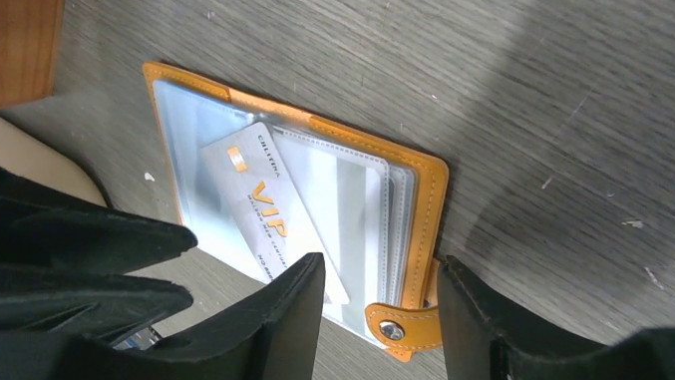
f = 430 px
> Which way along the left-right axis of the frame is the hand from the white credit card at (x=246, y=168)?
right
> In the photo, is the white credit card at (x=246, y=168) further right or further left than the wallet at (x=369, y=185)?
left
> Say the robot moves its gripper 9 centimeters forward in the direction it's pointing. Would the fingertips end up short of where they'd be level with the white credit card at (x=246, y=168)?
nope
